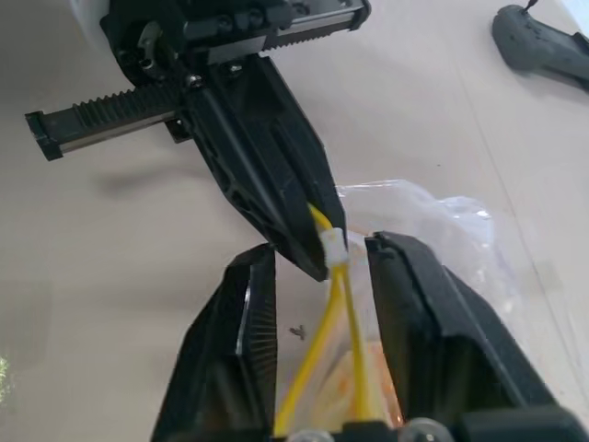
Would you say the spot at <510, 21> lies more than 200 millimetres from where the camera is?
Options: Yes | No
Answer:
Yes
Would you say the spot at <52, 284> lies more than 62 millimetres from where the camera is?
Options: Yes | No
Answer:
Yes
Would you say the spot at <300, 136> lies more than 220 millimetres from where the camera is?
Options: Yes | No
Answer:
No
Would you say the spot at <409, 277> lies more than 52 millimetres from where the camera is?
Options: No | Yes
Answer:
Yes
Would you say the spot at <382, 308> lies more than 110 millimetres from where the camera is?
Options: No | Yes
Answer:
No
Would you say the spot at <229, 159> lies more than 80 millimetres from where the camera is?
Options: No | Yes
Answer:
Yes
